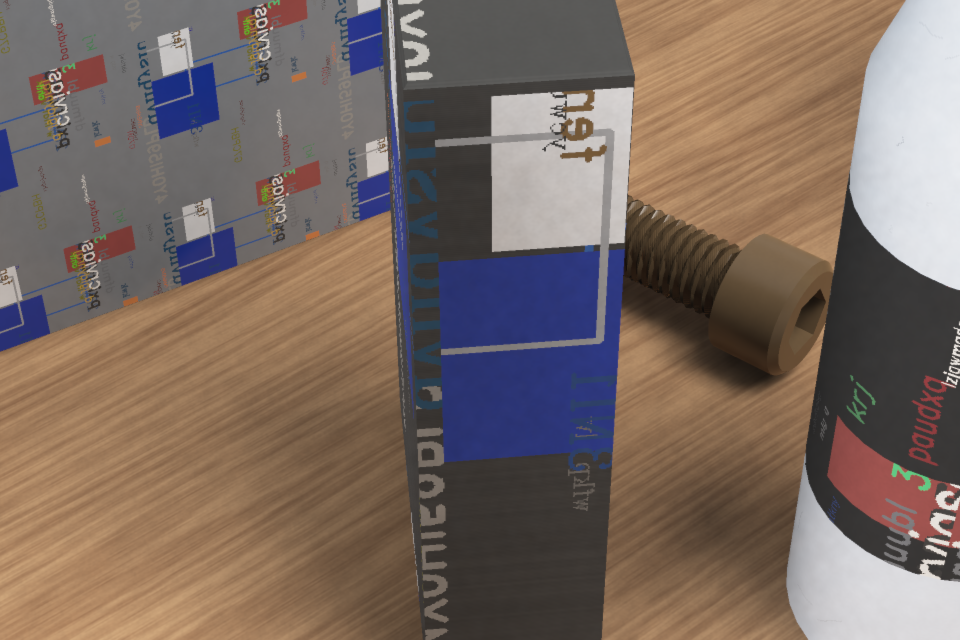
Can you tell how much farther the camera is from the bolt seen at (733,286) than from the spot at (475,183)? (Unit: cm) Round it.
15 centimetres more distance.
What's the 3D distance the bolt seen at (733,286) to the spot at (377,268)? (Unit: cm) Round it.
Roughly 10 centimetres in a straight line.
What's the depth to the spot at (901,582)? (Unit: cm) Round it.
Around 39 centimetres.
